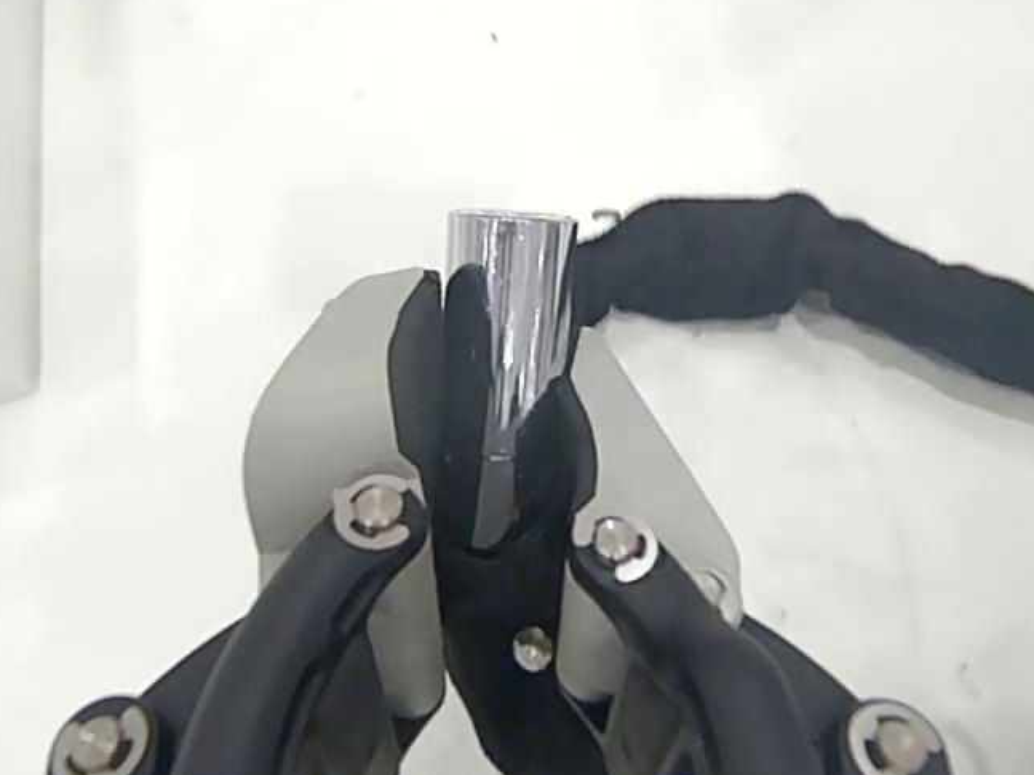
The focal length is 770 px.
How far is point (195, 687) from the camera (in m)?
0.079
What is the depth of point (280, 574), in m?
0.082
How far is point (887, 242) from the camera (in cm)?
18.7
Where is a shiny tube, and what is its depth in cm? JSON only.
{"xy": [505, 264], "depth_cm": 11.2}
